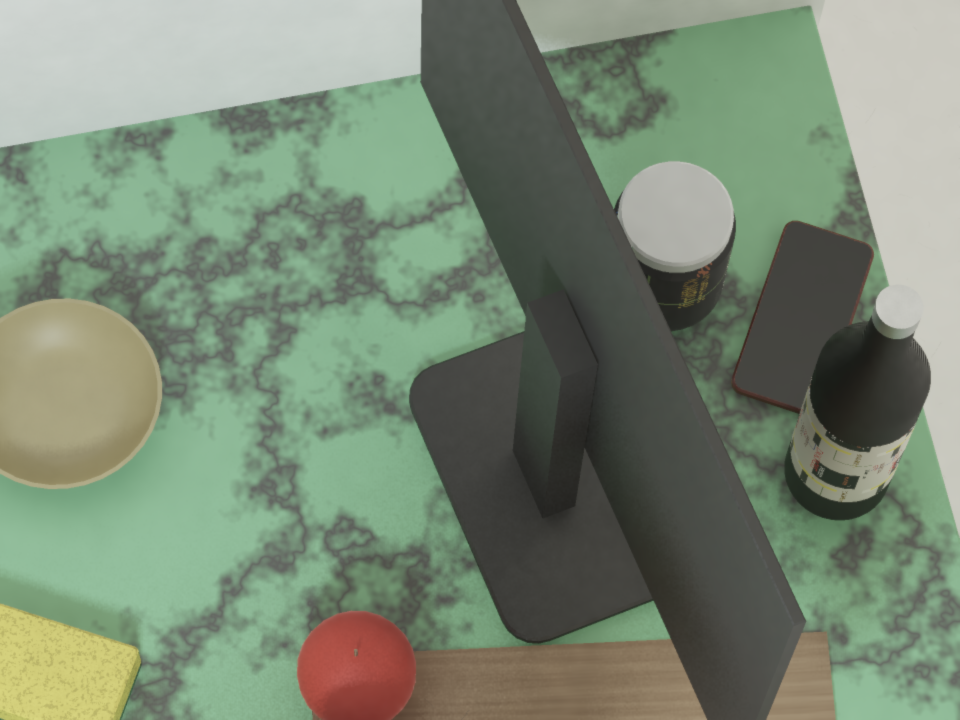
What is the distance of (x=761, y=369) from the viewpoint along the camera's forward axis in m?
2.265

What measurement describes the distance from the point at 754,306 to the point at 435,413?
24.9 cm

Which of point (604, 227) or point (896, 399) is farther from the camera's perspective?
point (896, 399)

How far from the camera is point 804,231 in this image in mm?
2306

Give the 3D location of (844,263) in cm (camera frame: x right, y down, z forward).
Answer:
(26.6, -7.0, 229.8)

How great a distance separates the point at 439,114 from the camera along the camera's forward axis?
219.0 centimetres

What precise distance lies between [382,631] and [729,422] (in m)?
0.313

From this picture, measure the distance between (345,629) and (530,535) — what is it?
16.8 cm

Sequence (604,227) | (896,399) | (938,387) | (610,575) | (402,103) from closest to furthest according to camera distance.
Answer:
1. (604,227)
2. (896,399)
3. (610,575)
4. (402,103)
5. (938,387)

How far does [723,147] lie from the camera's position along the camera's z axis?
233.9 centimetres

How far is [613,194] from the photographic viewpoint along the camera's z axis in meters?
2.323

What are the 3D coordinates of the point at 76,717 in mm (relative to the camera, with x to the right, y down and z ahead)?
(-273, 242, 2130)

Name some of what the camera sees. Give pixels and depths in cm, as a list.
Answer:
- bowl (73,393): 225.0 cm
- monitor (584,397): 201.7 cm

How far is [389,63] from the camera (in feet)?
7.645

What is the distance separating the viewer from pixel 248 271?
90.26 inches

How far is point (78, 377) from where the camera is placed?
2.254 meters

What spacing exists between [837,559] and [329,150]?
1.579 ft

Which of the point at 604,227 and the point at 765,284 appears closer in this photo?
the point at 604,227
